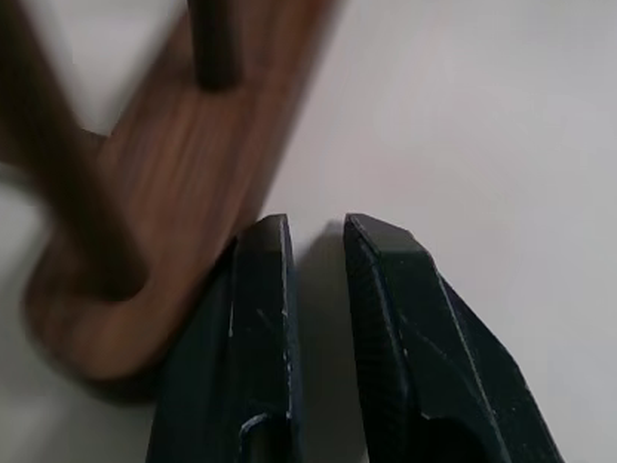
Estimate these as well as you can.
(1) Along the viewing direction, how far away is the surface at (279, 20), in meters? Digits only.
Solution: 0.104
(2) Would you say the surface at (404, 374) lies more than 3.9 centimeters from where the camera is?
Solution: yes
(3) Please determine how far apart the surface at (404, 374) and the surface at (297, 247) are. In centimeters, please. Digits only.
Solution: 4.2
